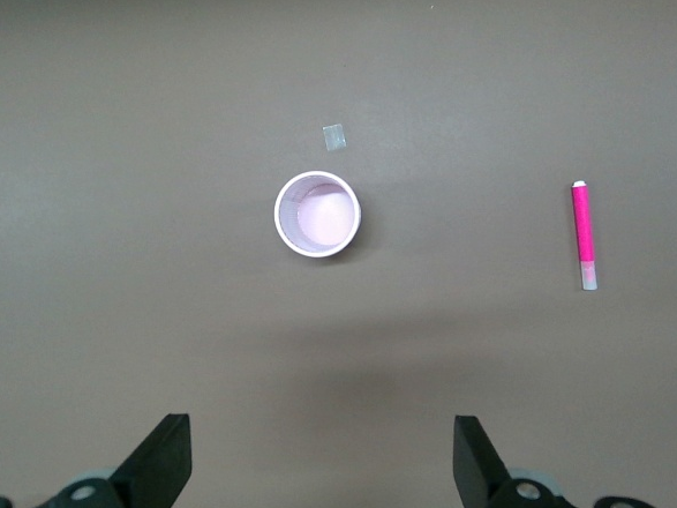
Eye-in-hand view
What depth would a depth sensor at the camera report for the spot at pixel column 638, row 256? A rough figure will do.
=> 52 centimeters
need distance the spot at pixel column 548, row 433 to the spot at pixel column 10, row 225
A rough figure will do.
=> 75 centimeters
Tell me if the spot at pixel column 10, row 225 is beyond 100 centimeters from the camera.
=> No
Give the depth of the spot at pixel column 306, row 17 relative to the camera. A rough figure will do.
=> 53 centimeters
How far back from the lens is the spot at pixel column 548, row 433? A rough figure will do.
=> 55 centimeters
